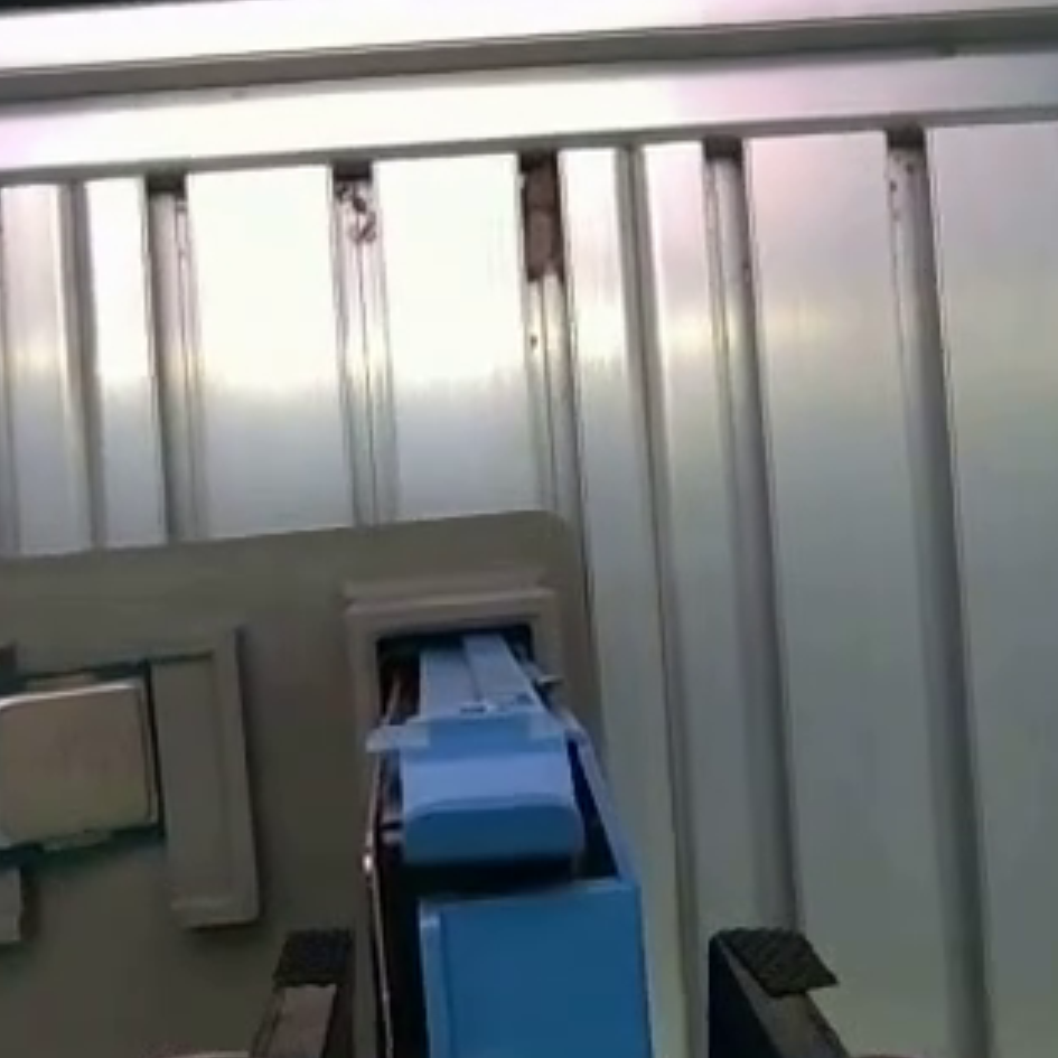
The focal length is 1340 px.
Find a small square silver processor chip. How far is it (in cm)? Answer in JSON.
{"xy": [68, 743], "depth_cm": 26.4}
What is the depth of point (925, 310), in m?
0.291
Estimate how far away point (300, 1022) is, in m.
0.122
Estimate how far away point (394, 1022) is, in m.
0.130
